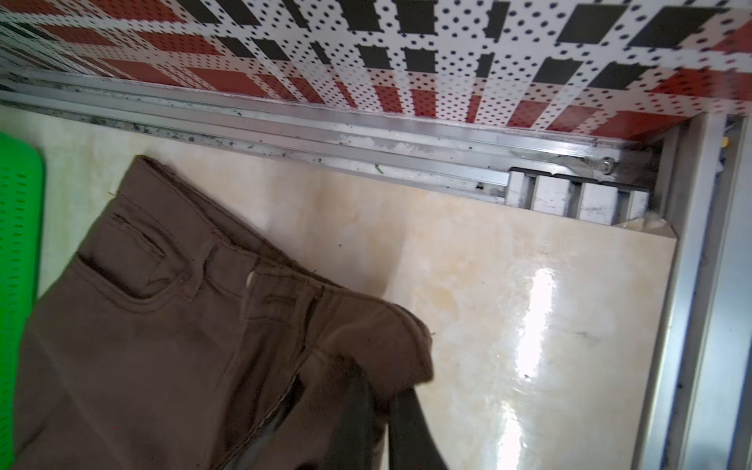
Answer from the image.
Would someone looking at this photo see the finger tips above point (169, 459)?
yes
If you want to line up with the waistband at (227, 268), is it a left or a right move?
left
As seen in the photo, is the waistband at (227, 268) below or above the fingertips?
above
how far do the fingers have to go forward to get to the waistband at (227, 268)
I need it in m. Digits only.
0.107
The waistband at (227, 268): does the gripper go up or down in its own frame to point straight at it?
down
